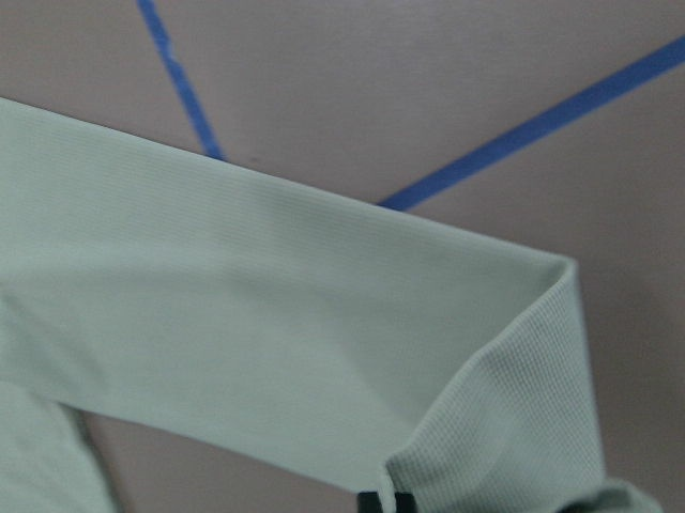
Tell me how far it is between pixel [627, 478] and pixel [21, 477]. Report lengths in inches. 14.3 in
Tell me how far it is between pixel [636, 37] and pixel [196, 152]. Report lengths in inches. 8.6 in
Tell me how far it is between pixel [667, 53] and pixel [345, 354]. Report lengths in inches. 7.7 in
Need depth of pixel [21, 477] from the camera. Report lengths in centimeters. 33.0 cm
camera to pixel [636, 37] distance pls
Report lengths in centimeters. 20.8 cm
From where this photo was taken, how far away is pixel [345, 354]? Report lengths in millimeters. 254 mm
